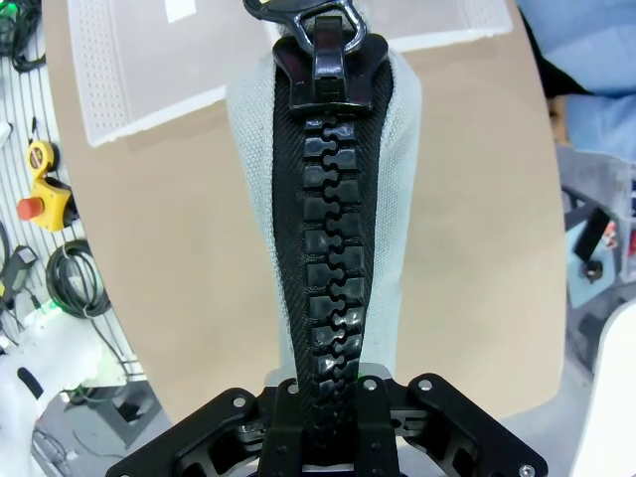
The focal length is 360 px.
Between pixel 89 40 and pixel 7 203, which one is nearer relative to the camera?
pixel 89 40

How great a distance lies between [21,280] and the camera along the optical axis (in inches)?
22.26

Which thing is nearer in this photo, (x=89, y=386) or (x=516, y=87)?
(x=516, y=87)

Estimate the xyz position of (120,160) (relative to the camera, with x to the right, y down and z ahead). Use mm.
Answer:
(-240, -103, 385)

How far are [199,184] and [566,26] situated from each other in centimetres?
47.8

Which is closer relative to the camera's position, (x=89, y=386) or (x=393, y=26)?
(x=393, y=26)

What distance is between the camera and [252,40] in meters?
0.340

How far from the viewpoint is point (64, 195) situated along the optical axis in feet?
1.644

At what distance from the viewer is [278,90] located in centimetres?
9.4

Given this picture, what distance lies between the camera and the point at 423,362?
17.07 inches

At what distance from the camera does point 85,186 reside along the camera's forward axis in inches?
15.59

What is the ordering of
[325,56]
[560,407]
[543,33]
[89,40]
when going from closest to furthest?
[325,56] < [89,40] < [543,33] < [560,407]

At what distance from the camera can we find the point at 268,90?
0.314 ft

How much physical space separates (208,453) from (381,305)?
0.072 metres

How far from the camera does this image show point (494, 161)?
36.1 centimetres

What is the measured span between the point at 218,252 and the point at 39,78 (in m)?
0.533

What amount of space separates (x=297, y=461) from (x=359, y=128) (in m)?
0.085

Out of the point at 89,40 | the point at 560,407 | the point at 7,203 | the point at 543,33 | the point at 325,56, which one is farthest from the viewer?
the point at 560,407

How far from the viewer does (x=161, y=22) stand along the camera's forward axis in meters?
0.336

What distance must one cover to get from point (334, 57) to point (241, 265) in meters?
0.344

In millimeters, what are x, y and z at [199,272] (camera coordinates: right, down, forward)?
(-143, 33, 418)

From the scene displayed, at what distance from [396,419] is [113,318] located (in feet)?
2.098

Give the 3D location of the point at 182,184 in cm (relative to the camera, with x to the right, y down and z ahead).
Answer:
(-15.5, -7.0, 38.9)
